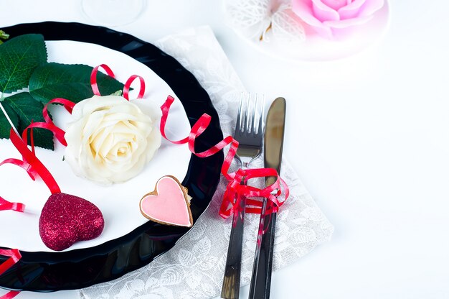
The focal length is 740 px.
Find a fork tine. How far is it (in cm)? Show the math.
Position in the image: (239, 116)
Endpoints: (237, 132), (242, 93)
Apparent span = sqrt((242 - 237)^2 + (132 - 93)^2) = 39 px
Physical span: about 4.0 cm
Distance = focal length * physical span / apparent span = 740 * 4.0 / 39 = 75.9 cm
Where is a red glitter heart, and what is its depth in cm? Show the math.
Position in the image: (69, 221)
Endpoints: (39, 226), (102, 215)
Apparent span = sqrt((102 - 39)^2 + (226 - 215)^2) = 64 px
Physical span: about 5.4 cm
Distance = focal length * physical span / apparent span = 740 * 5.4 / 64 = 62.4 cm
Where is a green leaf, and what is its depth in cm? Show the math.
Position in the image: (68, 83)
Endpoints: (29, 82), (123, 84)
Apparent span = sqrt((123 - 29)^2 + (84 - 82)^2) = 94 px
Physical span: about 9.1 cm
Distance = focal length * physical span / apparent span = 740 * 9.1 / 94 = 71.6 cm
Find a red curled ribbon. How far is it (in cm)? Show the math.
Position in the image: (232, 177)
Endpoints: (161, 106), (276, 210)
Apparent span = sqrt((276 - 161)^2 + (210 - 106)^2) = 155 px
Physical span: about 14.6 cm
Distance = focal length * physical span / apparent span = 740 * 14.6 / 155 = 69.7 cm
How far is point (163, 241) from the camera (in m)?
0.650
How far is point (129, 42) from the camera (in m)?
0.774
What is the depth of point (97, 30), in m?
0.777
